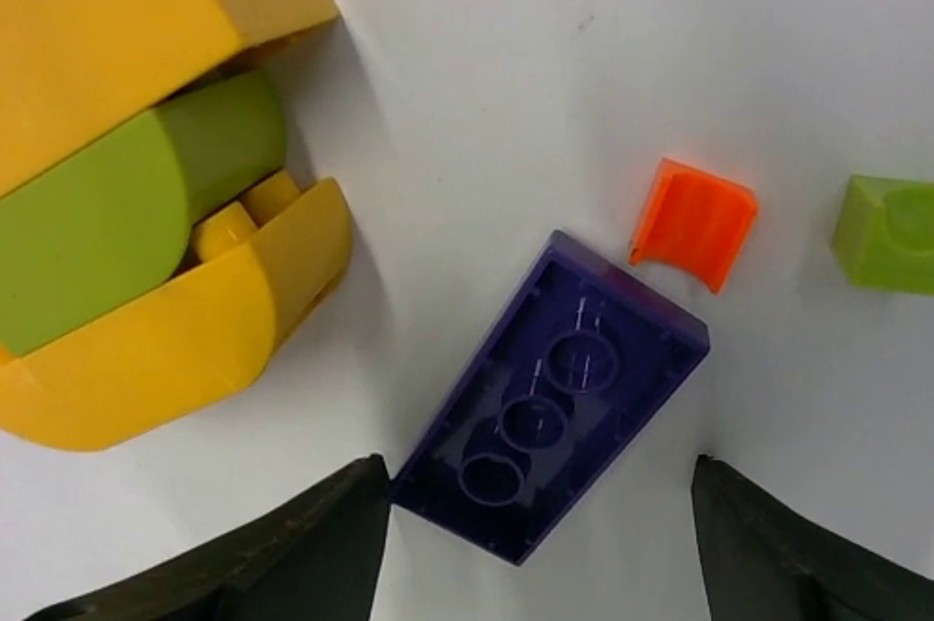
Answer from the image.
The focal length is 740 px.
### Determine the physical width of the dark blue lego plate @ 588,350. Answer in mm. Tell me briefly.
The span of the dark blue lego plate @ 588,350 from edge to edge is 32 millimeters.

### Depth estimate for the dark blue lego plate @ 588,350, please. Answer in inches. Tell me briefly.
The camera sees the dark blue lego plate @ 588,350 at a depth of 5.0 inches.

